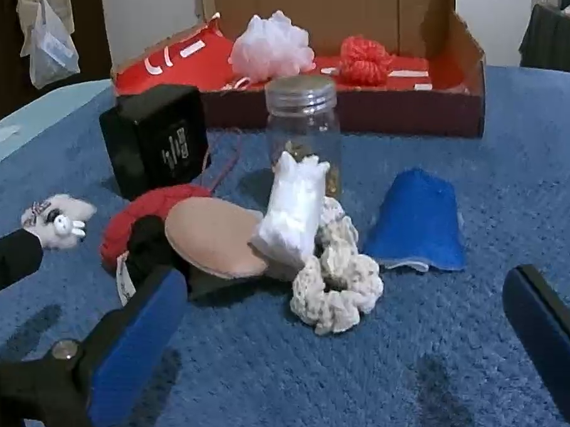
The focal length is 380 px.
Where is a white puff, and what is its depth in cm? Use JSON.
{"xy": [271, 50], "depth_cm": 41.5}
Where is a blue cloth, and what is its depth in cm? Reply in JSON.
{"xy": [418, 222], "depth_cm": 20.0}
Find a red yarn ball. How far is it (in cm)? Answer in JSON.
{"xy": [118, 234], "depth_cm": 17.7}
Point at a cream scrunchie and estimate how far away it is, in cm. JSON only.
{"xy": [337, 285], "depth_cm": 16.4}
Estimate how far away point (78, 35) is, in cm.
132.2
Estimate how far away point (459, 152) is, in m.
0.295
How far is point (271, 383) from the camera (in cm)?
13.1
